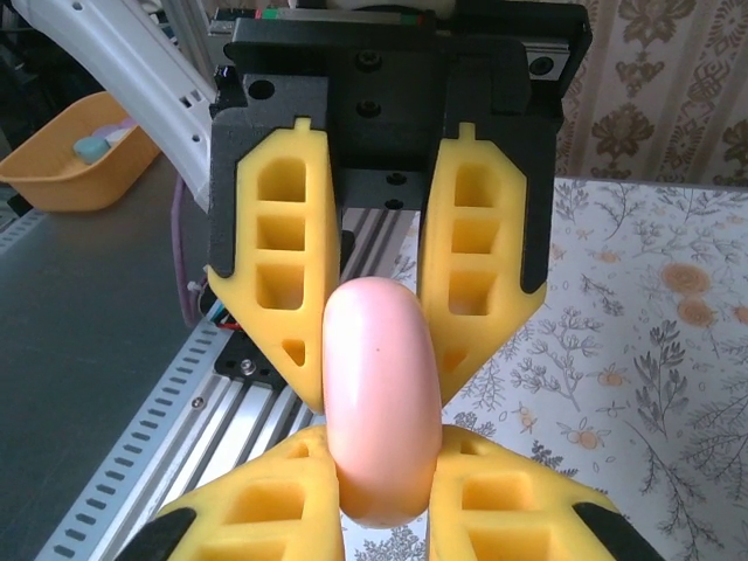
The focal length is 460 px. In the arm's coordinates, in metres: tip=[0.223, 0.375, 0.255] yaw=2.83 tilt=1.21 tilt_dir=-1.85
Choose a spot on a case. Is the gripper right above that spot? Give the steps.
Case: pixel (380, 374)
Where the gripper would land: (383, 454)
Offset right in the image ~ 0.002 m
Offset up in the image ~ 0.004 m
Image right, in the arm's axes = (cos(yaw), sin(yaw)) = (cos(2.83), sin(2.83)) = (-0.952, 0.307)
Image up, in the arm's axes = (-sin(yaw), cos(yaw)) = (-0.307, -0.952)
Move = offset right * image right + offset up * image up = 0.002 * (-0.952, 0.307) + 0.004 * (-0.307, -0.952) = (-0.003, -0.003) m
Target = tip + move = (0.223, 0.375) + (-0.003, -0.003) = (0.220, 0.372) m
Distance to move = sqrt((-0.003)**2 + (-0.003)**2) = 0.004 m
Lined up (within 0.02 m)? 0.004 < 0.02, so yes
